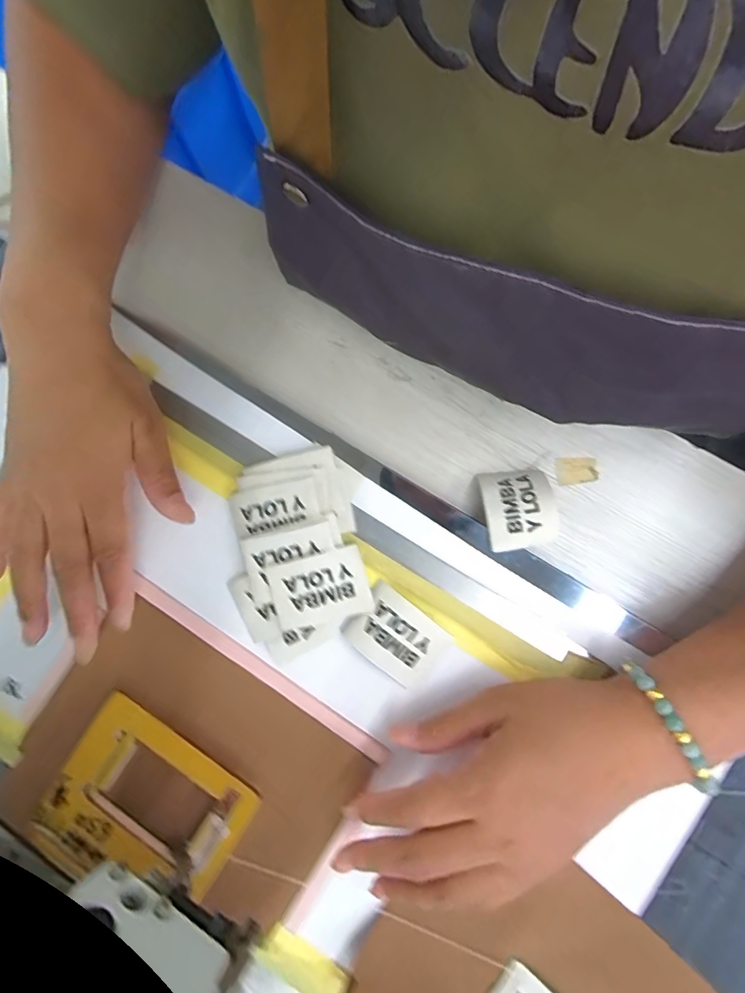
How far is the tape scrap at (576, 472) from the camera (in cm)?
30.3
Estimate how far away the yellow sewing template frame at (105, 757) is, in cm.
26.4
